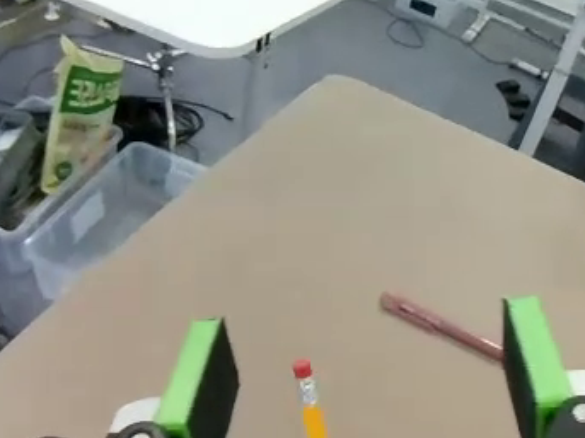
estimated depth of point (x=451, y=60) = 121.0 inches
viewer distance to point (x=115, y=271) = 17.3 inches
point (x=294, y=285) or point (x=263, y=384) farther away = Point (x=294, y=285)
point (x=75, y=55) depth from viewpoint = 60.6 inches
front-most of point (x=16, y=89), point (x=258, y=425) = Point (x=258, y=425)
